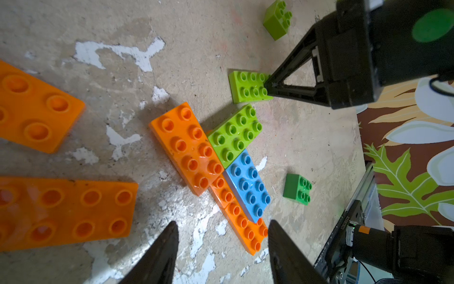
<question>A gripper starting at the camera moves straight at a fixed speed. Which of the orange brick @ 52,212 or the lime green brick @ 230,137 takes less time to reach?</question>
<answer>the orange brick</answer>
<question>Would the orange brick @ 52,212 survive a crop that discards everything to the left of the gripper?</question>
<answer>no</answer>
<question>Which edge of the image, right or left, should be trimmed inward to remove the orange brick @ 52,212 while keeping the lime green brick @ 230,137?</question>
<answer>left</answer>
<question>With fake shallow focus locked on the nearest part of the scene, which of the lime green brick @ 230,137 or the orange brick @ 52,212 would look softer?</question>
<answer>the lime green brick</answer>
